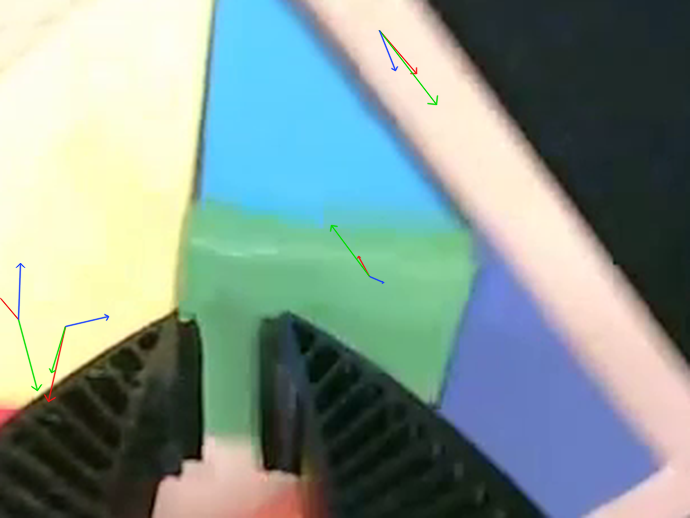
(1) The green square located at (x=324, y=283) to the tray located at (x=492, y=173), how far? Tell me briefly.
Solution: About 2.8 cm.
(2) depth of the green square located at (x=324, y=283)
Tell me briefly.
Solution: I'd estimate 14.1 cm.
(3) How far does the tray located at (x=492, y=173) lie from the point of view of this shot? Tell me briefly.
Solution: Maybe 14.6 cm.
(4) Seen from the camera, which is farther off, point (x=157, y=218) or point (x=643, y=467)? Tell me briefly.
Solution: Farther: point (x=643, y=467)
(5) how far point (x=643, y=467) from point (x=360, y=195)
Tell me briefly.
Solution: Best guess: 6.6 cm.
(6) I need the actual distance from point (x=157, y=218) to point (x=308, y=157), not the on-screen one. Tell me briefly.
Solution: Just about 2.3 cm.
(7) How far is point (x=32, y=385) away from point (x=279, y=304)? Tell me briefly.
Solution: They're about 4.0 cm apart.
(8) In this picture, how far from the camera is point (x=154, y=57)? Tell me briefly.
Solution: Somewhere near 13.3 cm.
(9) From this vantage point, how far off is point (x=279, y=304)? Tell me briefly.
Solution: Looks like 14.1 cm.
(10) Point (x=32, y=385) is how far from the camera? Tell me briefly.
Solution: 15.1 cm, roughly.
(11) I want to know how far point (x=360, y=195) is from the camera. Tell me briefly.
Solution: It's about 14.5 cm away.
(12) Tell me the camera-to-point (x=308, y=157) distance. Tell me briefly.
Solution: Maybe 14.2 cm.
